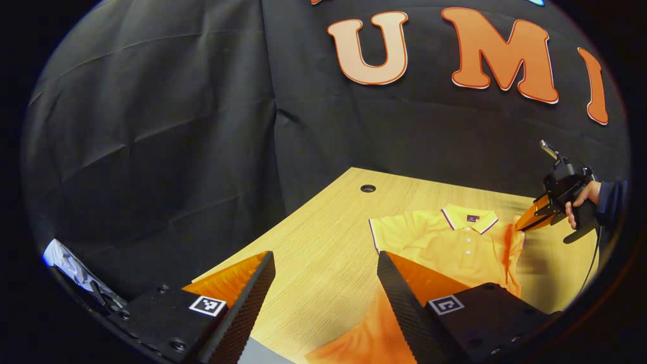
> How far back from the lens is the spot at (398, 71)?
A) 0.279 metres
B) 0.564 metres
B
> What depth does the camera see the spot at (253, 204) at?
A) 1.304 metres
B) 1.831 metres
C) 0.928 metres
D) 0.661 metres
C
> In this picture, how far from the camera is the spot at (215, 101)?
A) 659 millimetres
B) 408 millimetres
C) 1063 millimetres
A
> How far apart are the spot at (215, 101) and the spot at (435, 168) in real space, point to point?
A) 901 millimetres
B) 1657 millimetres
A
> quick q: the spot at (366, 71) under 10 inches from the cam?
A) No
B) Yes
A
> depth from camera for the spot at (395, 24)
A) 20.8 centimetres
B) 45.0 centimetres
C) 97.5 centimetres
B
